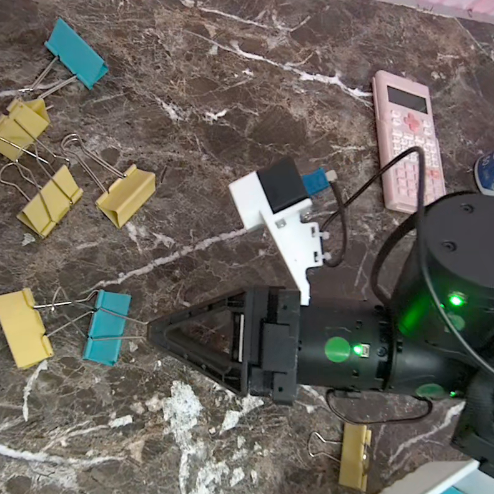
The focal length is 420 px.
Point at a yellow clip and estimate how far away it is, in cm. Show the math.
Location: (22, 323)
Edge pixels: (10, 293), (36, 363)
Size in the image = sqrt((36 - 10)**2 + (363 - 293)**2) = 75 px
Actual size ~ 5.1 cm
Depth = focal length * actual size / size in the image = 420 * 5.1 / 75 = 28.6 cm
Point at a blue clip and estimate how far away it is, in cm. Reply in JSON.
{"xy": [72, 50], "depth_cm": 36.6}
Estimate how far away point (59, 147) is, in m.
0.36
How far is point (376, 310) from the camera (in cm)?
26.8
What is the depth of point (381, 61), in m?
0.52
